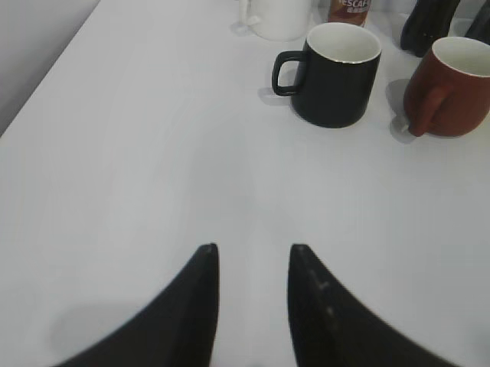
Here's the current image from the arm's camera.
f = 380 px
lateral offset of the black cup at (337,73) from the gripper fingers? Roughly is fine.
Right 0.09 m.
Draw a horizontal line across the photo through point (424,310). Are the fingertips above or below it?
Above.
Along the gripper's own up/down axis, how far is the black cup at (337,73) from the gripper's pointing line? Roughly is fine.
Up 0.03 m.
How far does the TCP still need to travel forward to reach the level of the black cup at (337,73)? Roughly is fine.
Approximately 0.28 m.
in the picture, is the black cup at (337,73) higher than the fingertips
Yes.
